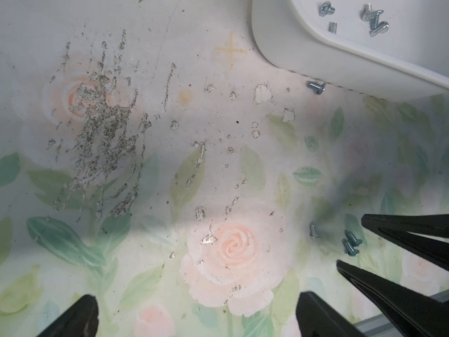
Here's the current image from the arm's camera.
Side offset from my fingertips to the small screw at column 318, row 87? No need to be exact. -> Right: 0.13m.
Distance the end effector must still advance to draw even with the small screw at column 318, row 87? No need to be exact. -> Approx. 0.18m.
